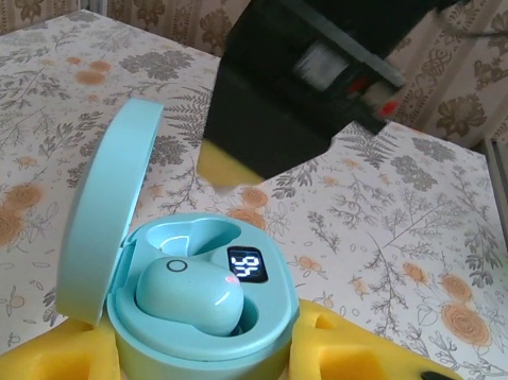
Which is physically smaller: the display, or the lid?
the display
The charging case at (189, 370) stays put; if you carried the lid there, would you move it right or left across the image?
right
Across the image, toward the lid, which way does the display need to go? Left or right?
left
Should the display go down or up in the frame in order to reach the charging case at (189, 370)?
down
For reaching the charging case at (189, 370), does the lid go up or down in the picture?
down
